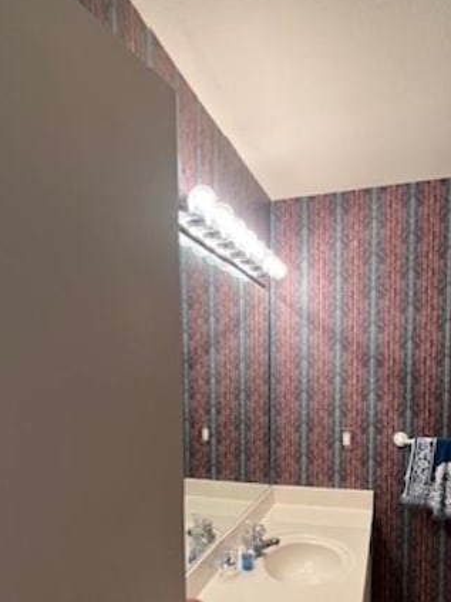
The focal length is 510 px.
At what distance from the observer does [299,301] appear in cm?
274

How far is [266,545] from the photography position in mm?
1895

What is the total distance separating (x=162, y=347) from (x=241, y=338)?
141 centimetres

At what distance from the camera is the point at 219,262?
2046 mm

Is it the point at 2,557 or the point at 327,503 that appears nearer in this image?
the point at 2,557

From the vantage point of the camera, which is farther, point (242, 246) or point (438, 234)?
point (438, 234)

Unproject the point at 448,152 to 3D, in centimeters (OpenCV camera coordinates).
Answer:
(93, -57, 232)

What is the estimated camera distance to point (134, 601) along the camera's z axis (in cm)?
72

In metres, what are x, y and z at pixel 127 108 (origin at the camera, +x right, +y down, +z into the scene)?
(-0.15, -0.27, 0.84)

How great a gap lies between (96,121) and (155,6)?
81 centimetres

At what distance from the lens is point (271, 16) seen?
148 centimetres

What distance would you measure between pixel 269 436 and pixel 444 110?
1551 mm

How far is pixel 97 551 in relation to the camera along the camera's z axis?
646mm

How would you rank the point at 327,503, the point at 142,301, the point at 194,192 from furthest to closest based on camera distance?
the point at 327,503 → the point at 194,192 → the point at 142,301

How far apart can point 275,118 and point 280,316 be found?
1040mm

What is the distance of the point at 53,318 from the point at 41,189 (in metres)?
0.15

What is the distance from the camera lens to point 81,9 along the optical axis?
76 centimetres

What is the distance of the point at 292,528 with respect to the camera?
86.1 inches

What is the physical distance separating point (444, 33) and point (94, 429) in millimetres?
1448

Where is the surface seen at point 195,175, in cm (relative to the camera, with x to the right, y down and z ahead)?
(-9, -37, 176)

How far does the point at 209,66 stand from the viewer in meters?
1.67

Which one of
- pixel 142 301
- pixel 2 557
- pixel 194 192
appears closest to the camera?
pixel 2 557

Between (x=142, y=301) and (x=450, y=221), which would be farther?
(x=450, y=221)
